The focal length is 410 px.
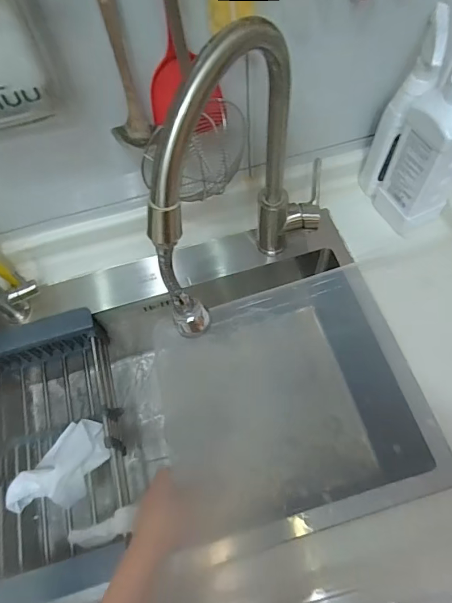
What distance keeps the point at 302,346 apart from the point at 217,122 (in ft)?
1.433

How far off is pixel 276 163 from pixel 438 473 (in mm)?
431

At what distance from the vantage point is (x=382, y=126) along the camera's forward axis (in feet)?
1.974

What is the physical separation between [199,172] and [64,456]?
0.440 meters

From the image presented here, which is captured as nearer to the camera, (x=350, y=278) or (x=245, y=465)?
(x=350, y=278)

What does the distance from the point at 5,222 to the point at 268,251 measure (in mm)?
401

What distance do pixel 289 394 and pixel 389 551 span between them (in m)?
0.301

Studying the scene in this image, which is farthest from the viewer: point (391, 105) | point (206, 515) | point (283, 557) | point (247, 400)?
point (247, 400)

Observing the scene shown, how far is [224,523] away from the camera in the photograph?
684 millimetres

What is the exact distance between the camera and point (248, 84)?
20.77 inches

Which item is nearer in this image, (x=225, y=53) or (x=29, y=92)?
(x=225, y=53)

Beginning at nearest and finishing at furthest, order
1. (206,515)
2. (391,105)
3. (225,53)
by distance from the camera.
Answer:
1. (225,53)
2. (391,105)
3. (206,515)

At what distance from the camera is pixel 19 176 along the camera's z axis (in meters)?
0.564

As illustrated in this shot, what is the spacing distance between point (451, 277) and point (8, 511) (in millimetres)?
744

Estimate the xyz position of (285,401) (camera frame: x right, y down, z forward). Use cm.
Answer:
(10.9, 18.2, 75.2)

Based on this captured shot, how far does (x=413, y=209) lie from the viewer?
613 millimetres

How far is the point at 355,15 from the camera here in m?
0.490

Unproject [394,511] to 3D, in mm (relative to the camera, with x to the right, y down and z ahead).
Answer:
(204, 255, 504)

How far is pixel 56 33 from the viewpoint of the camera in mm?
416

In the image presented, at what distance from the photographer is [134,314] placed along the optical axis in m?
0.800

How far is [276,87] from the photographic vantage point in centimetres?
41.9

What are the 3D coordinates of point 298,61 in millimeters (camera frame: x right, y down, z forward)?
(93, -305, 528)
